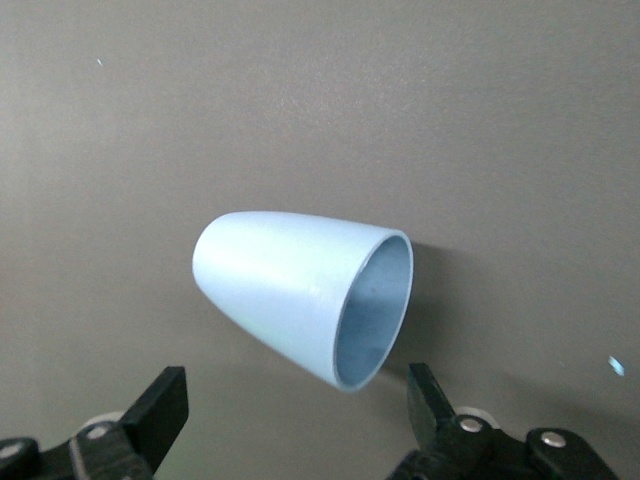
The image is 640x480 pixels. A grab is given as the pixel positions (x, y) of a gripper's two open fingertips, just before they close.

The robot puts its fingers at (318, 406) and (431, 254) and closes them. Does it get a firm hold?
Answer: No

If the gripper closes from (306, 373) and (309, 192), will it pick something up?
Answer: Yes

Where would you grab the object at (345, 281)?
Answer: [[282, 357], [300, 192]]

